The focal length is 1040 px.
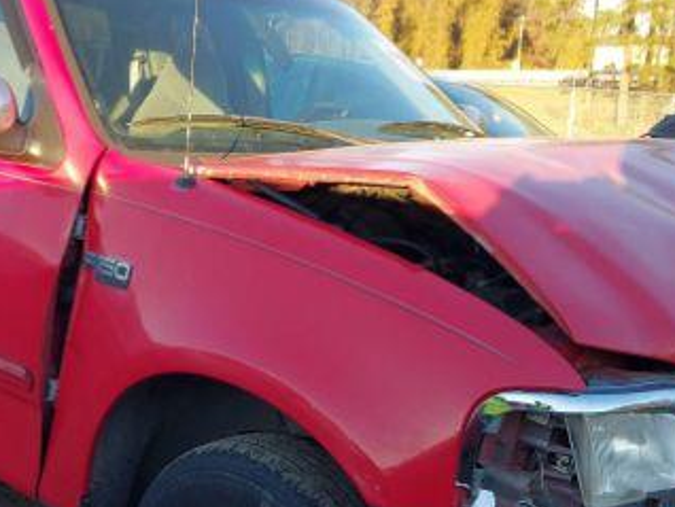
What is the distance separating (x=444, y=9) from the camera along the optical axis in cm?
6101

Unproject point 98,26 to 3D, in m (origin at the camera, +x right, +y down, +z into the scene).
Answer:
(-0.72, -0.69, 3.11)

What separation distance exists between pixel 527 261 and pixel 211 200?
2.55 feet

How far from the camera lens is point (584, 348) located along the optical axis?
2.17 metres

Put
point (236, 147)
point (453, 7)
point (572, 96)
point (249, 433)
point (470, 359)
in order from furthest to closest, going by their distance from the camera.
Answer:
point (453, 7) → point (572, 96) → point (236, 147) → point (249, 433) → point (470, 359)

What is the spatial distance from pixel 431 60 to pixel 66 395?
197 ft

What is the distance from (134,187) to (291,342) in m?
0.67

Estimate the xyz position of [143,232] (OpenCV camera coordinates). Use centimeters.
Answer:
(-48, -5, 254)

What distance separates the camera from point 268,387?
7.32ft

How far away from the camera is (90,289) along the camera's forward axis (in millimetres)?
2626

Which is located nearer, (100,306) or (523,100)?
(100,306)

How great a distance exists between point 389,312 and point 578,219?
455 mm

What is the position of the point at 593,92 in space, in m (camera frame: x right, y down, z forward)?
(7.19, -4.56, 30.47)

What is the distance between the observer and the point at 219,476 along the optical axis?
7.64 ft

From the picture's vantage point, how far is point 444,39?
6140 cm

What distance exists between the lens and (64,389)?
8.83 feet

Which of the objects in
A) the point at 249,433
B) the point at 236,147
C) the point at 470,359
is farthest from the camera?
the point at 236,147

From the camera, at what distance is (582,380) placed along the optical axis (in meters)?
2.02

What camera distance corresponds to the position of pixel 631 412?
2070 millimetres

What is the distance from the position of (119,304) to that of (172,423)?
16.4 inches

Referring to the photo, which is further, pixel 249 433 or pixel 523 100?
pixel 523 100

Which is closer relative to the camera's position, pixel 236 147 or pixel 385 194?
pixel 385 194

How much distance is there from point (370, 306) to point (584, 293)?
42 centimetres
